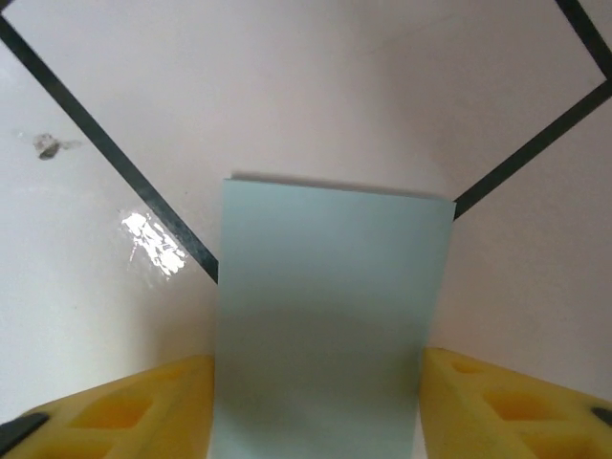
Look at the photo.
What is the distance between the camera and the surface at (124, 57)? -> Estimated at 8.3cm.
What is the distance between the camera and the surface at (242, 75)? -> Estimated at 8.4cm.
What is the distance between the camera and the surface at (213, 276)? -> Estimated at 9.1cm.
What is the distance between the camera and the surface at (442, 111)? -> Estimated at 8.6cm.
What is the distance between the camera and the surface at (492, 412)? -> Estimated at 6.2cm.
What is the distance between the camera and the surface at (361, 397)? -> Estimated at 9.5cm.
